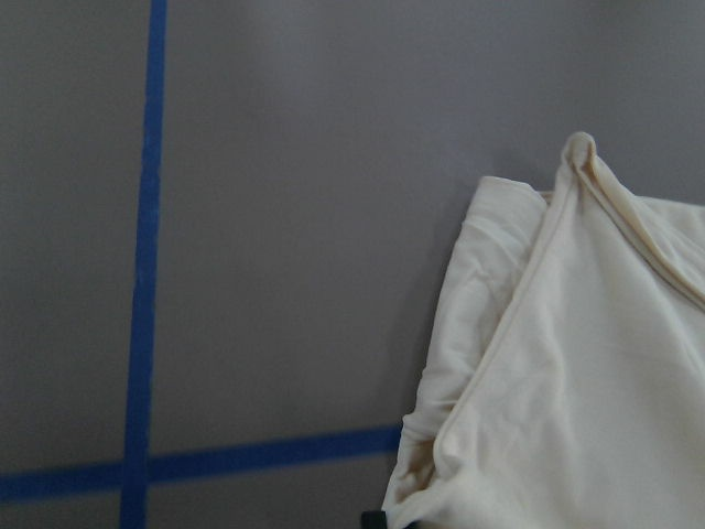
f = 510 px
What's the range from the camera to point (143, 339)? 23.0 cm
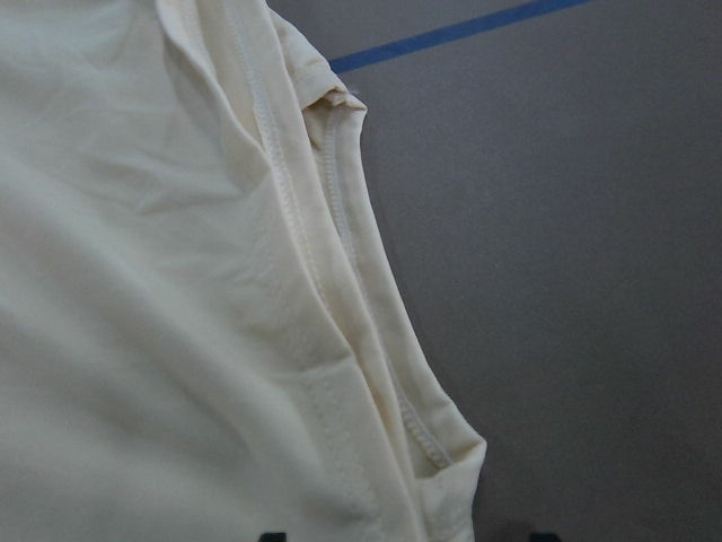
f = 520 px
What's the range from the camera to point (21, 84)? 26.1 cm
